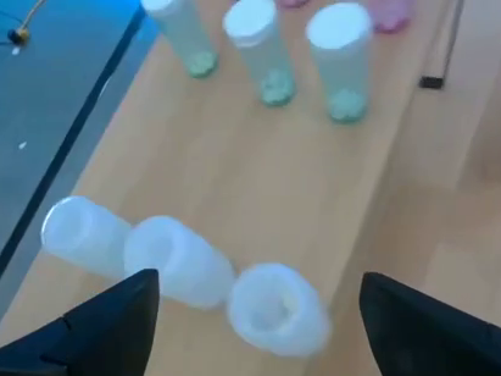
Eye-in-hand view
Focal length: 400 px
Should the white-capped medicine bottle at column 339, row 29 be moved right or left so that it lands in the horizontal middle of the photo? Left.
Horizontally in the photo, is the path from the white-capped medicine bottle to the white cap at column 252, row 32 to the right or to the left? Left.
